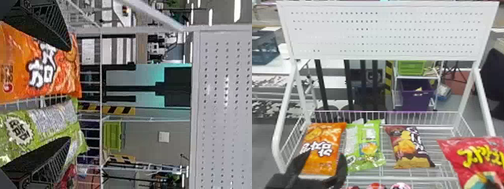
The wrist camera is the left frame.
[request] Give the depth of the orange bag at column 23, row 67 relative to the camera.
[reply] 11.3 inches
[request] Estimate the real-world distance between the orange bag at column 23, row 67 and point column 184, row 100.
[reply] 50.1 inches
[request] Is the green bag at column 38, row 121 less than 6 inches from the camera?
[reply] No
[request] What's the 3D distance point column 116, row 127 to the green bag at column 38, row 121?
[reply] 62.7 inches
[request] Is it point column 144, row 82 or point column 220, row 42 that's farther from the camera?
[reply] Point column 144, row 82
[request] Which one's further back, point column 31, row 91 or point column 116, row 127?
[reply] Point column 116, row 127
